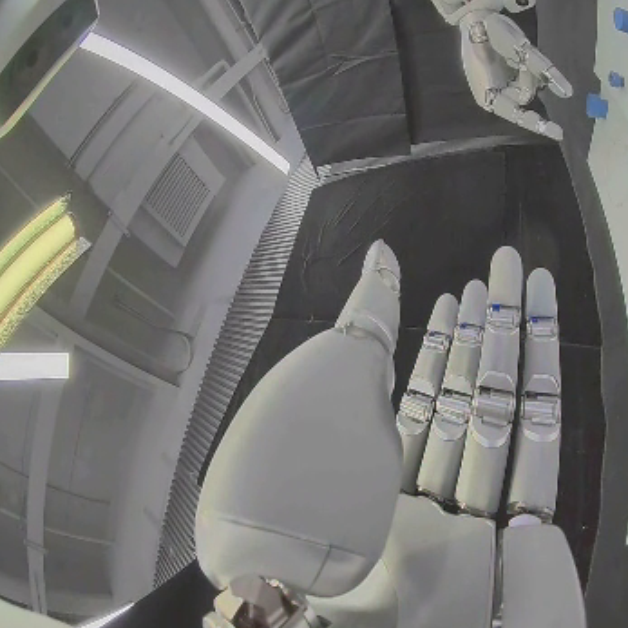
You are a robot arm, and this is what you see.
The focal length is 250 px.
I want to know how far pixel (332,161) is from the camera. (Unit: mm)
1432 millimetres
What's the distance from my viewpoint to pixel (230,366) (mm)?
1347 millimetres
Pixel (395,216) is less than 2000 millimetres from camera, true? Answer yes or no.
yes
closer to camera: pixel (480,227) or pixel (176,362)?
pixel (480,227)
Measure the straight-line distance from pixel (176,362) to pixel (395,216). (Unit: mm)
1652 millimetres
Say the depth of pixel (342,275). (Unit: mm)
1080 millimetres
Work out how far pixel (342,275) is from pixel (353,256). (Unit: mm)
94 millimetres
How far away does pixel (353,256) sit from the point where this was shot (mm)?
1098 millimetres
